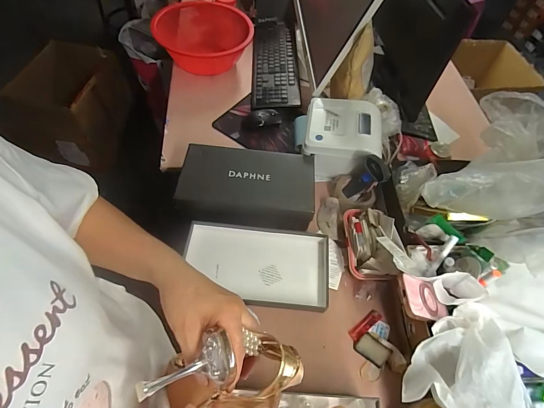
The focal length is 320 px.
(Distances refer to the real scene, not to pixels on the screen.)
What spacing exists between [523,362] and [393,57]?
758mm

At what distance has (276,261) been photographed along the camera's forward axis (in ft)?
2.27

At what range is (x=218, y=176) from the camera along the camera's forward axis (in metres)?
0.71

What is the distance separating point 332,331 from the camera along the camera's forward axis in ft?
2.03

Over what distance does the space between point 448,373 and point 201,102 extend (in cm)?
87.7

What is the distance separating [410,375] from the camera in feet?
1.64

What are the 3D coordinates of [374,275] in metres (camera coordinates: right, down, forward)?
(0.207, 0.144, 0.629)

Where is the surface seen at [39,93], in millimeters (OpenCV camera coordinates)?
(-973, -461, 1367)

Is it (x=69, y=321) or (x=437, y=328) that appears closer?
(x=69, y=321)

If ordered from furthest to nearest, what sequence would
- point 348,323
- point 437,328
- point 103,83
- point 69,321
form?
1. point 103,83
2. point 348,323
3. point 437,328
4. point 69,321

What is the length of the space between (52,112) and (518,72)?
2.23m

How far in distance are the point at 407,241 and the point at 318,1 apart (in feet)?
3.28

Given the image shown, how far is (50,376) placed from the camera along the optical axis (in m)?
0.23

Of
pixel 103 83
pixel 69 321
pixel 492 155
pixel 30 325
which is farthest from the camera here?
pixel 103 83

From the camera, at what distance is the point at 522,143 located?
2.086ft

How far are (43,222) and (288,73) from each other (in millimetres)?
890

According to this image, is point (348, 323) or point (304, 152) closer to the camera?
point (348, 323)

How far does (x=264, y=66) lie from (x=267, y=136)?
0.953 ft

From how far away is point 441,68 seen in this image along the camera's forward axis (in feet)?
2.53

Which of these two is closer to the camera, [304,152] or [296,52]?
[304,152]

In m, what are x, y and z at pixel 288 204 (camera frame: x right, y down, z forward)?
(0.035, 0.001, 0.666)

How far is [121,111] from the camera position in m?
1.46

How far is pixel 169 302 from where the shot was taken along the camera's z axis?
1.070 feet
